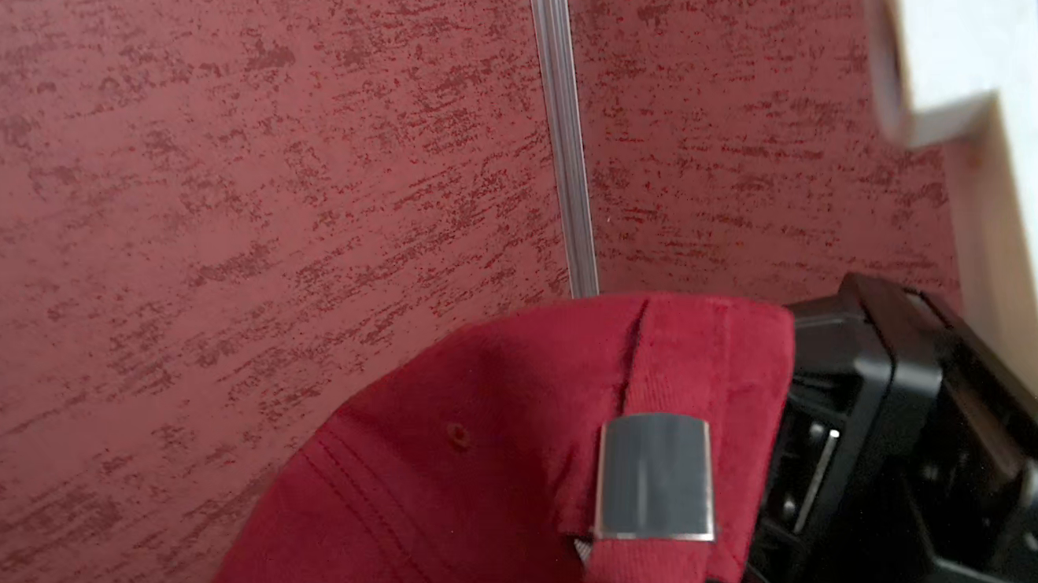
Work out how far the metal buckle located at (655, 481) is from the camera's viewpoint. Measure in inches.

Estimated at 3.2 in.

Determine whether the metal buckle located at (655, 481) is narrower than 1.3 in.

yes

